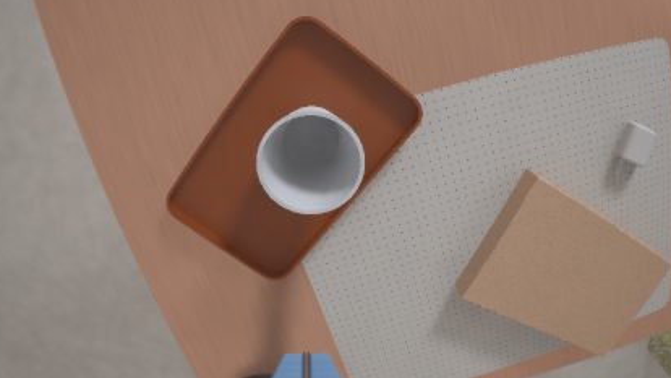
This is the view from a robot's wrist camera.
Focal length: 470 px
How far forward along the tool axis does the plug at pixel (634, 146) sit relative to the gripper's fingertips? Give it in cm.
25.8 centimetres more.

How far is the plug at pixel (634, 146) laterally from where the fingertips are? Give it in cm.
Just about 31.3 centimetres right.

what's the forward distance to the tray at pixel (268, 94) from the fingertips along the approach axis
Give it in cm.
About 27.7 centimetres, forward only.

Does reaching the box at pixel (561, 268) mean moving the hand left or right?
From what I can see, right.

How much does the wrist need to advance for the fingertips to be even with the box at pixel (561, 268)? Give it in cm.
25.6 centimetres.

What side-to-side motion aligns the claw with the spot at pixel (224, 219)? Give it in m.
For the spot at pixel (224, 219): 0.078 metres left.

